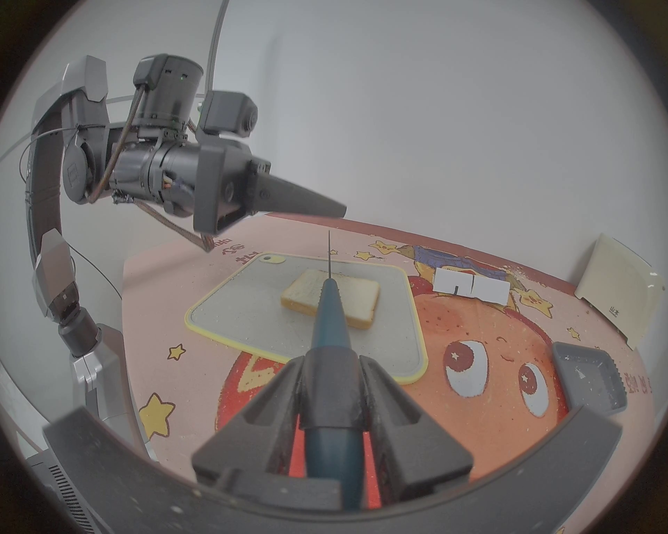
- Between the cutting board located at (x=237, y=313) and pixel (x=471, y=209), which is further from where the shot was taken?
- pixel (x=471, y=209)
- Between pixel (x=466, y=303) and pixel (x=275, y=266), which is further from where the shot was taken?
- pixel (x=275, y=266)
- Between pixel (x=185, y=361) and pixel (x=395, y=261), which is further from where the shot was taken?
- pixel (x=395, y=261)
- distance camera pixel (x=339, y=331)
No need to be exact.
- about 3 inches
